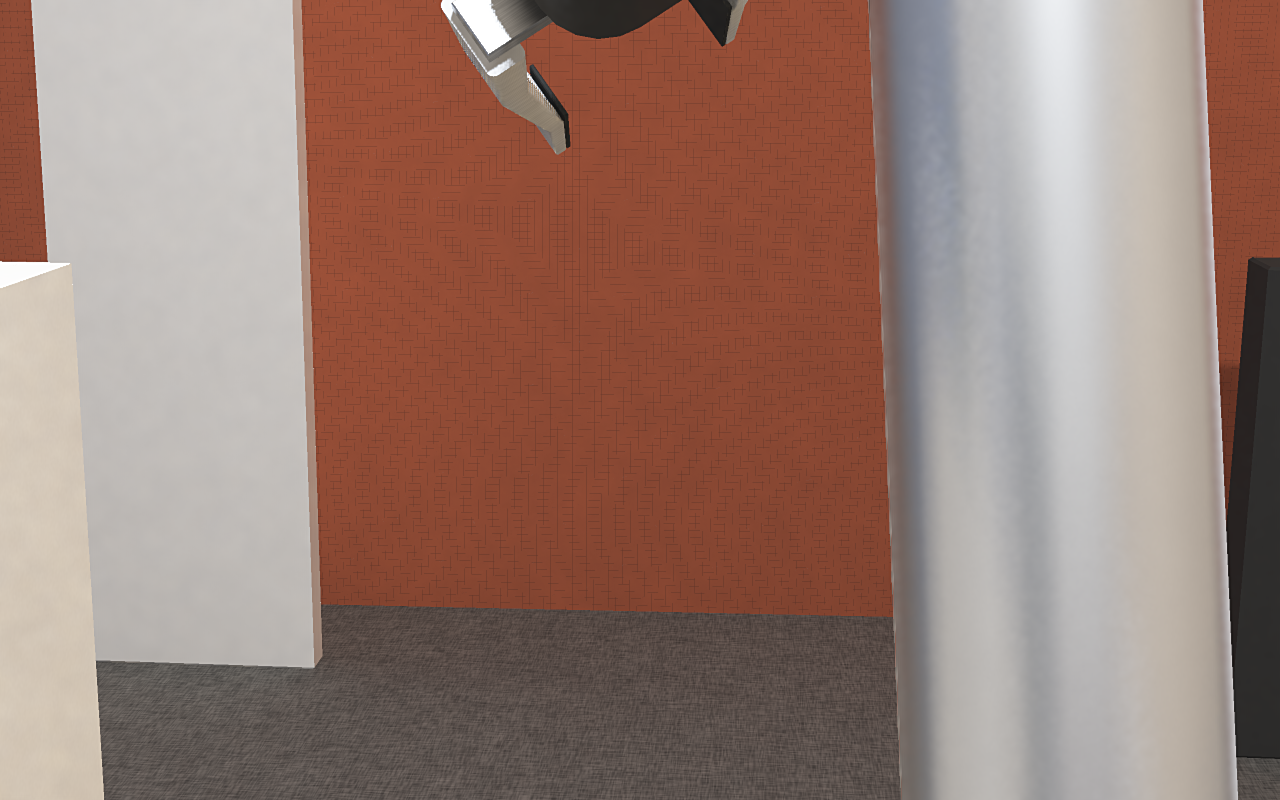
> distance from camera to point [197, 526]?
2.75 m
> Does point [271, 414] sit beyond the 6 m mark from the camera? Answer yes or no.
No
> point [624, 629] or point [1045, 611] nearer to camera
Point [1045, 611]
